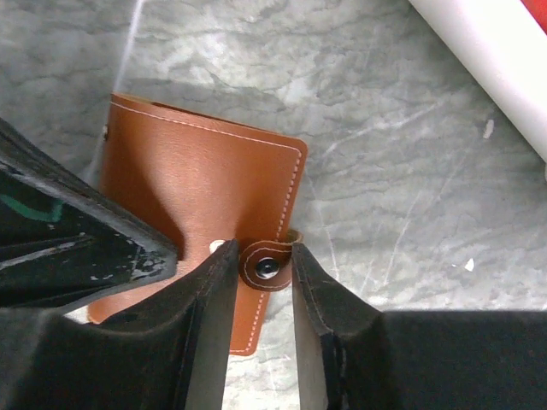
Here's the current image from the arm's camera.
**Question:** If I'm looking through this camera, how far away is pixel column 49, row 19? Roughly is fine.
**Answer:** 144 mm.

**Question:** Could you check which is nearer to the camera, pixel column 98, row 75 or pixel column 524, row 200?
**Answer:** Pixel column 98, row 75.

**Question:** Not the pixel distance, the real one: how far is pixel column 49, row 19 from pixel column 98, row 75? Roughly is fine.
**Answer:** 27 mm.

